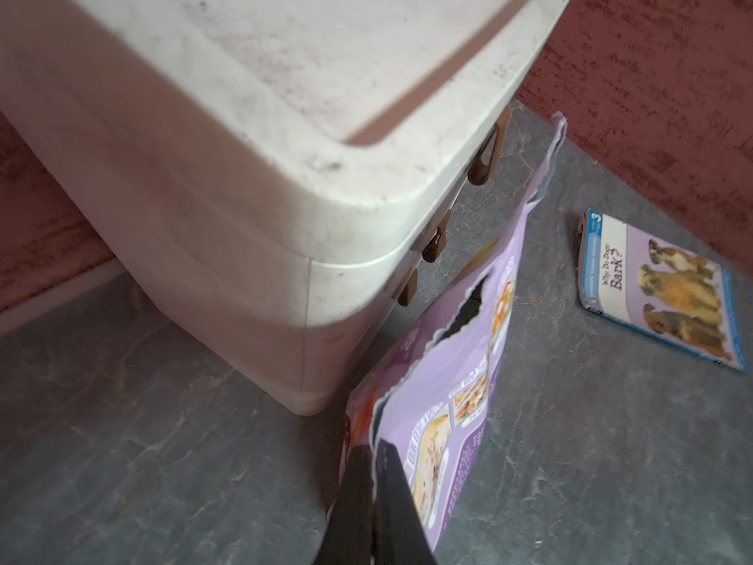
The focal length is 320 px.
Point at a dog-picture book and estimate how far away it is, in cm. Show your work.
Position in the image: (651, 285)
Edges: (580, 254), (736, 321)
Size in pixels = sqrt((736 - 580)^2 + (321 - 254)^2) = 170 px
Actual size ≈ 23.5 cm
Distance = focal length * actual size / size in pixels = 320 * 23.5 / 170 = 44.2 cm
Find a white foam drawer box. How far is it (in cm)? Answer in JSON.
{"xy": [259, 140], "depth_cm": 6.2}
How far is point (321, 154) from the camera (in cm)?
6.5
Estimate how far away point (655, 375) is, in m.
0.376
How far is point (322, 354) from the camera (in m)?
0.145
